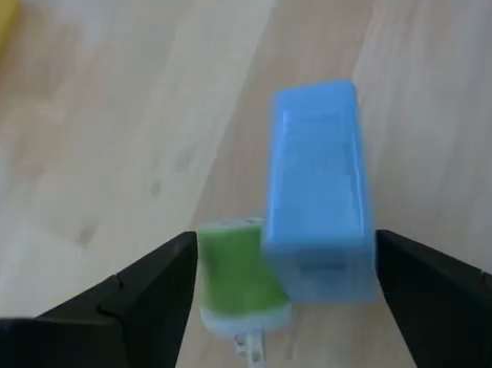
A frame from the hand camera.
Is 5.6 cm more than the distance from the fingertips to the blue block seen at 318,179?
yes
